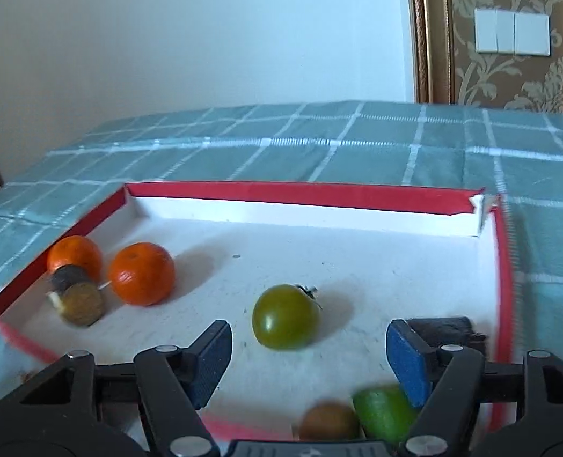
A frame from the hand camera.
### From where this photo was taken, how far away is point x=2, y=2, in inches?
Depth: 30.6 inches.

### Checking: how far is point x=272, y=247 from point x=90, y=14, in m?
roughly 0.876 meters

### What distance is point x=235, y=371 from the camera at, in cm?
I'd say 20.4 centimeters.

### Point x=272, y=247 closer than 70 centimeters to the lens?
yes

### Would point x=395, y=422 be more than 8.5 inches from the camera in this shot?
no

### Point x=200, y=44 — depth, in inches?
I'd say 32.5 inches.

